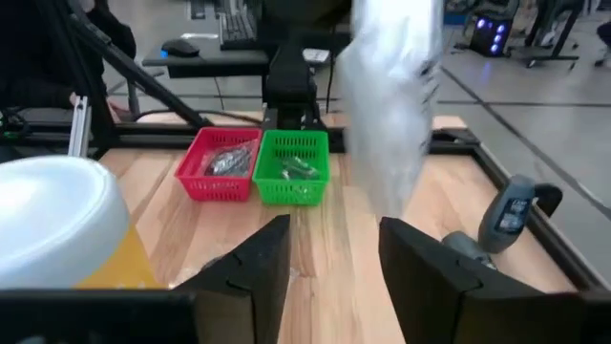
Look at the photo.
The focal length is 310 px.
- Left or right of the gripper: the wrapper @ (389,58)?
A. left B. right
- B
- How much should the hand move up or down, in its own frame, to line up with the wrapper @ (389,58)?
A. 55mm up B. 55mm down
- A
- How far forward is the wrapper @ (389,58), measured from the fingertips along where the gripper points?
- 19mm.
